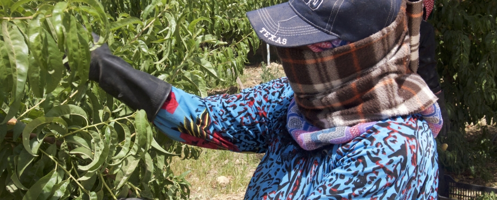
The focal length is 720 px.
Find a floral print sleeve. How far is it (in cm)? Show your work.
Position in the image: (226, 117)
Edges: (157, 126), (286, 108)
Apparent size = √((286 - 157)² + (126 - 108)²) = 130 px
Real size ≈ 25.0 cm
Distance from the camera = focal length × real size / apparent size = 720 × 25.0 / 130 = 138.5 cm
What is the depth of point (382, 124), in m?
1.153
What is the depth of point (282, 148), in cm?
129.3
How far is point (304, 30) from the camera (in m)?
1.156
